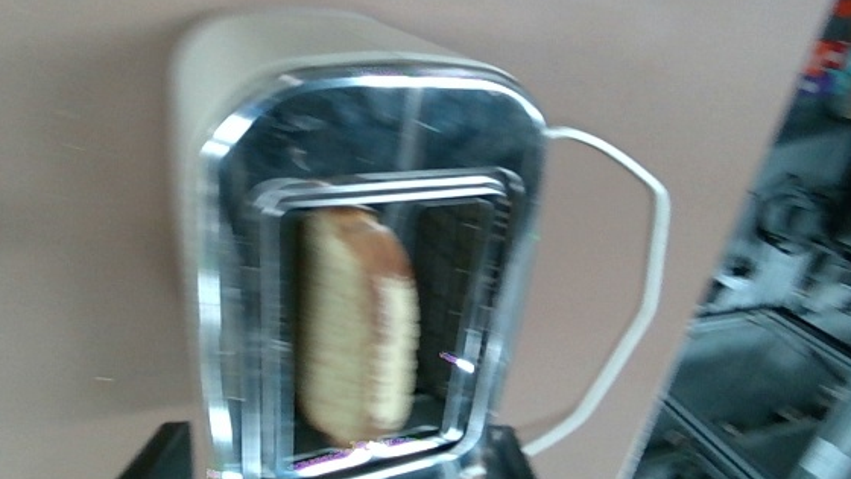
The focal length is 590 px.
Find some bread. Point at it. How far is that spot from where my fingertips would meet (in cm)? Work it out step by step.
Where the fingertips would meet: at (343, 446), depth ≈ 16.4 cm
Bread: at (359, 301), depth ≈ 22.3 cm
Ahead = object depth − fingertip depth = 22.3 − 16.4 = 5.9 cm
Right of the fingertips ≈ 0.2 cm
Down from the fingertips ≈ -3.3 cm
Straight-line distance = √(ahead² + right² + down²) = √(5.9² + 0.2² + (-3.3)²) = 6.8 cm
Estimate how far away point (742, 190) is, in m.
0.613
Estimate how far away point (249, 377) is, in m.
0.258
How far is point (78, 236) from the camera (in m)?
0.376
